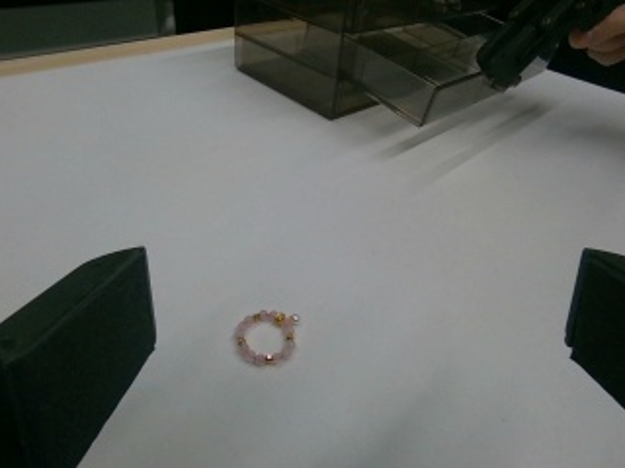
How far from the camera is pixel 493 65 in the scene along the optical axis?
32.7cm

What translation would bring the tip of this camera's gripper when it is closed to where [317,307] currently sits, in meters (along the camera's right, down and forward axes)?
(-0.010, 0.028, 0.094)

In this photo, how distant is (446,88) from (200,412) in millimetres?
252

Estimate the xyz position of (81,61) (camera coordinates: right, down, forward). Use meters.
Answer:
(-0.212, -0.159, 0.391)

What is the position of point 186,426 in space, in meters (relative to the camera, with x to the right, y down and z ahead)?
(-0.047, 0.072, 0.158)

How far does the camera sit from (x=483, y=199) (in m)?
0.294

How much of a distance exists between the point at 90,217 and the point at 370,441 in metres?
0.187

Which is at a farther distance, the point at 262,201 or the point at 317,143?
the point at 317,143

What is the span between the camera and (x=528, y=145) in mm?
365

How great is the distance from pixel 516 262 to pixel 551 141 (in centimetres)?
18.9

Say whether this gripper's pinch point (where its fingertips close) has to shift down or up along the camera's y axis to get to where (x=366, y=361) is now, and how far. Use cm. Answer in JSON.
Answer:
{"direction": "down", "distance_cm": 4.9}

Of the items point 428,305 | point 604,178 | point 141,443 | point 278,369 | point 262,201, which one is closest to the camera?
point 141,443

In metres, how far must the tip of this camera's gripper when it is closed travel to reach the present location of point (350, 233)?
0.138

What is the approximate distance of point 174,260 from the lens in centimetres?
22.0

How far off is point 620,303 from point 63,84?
0.405 meters

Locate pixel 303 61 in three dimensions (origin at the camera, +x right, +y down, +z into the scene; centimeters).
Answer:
(-0.7, -14.3, 35.0)

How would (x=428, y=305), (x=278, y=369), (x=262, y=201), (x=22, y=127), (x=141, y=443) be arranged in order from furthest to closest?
(x=22, y=127), (x=262, y=201), (x=428, y=305), (x=278, y=369), (x=141, y=443)

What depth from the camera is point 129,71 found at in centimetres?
38.7

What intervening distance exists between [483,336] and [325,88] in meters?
0.231

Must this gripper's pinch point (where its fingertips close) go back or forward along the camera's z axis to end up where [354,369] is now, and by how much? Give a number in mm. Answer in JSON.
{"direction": "forward", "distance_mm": 70}

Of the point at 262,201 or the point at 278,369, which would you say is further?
the point at 262,201

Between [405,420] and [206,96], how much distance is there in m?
0.305

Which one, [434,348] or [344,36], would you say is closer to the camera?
[434,348]

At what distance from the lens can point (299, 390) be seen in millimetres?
173

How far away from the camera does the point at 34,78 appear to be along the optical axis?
35.5 cm

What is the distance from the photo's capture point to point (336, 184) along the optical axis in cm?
28.8

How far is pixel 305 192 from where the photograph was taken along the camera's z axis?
0.910 ft
